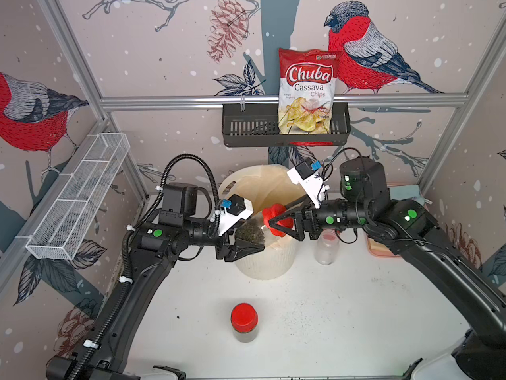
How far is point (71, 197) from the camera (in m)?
0.779
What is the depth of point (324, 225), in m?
0.555
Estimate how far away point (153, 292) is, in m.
0.487
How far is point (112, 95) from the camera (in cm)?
96.4
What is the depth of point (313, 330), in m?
0.870
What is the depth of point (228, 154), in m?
1.152
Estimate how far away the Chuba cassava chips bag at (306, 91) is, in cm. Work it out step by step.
Opposite edges: (278, 91), (334, 91)
Actual span ≈ 17.0 cm
Span in pixels = 334 − 278 = 56 px
Focal length ≈ 290 px
Depth = focal length × actual span ÷ span in pixels = 290 × 17.0 ÷ 56 = 88.0 cm
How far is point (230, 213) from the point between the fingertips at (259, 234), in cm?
12.6
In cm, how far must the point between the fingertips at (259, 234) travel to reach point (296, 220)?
14.9
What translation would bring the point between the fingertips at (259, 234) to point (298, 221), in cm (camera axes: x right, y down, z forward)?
7.7, -3.2, -12.7
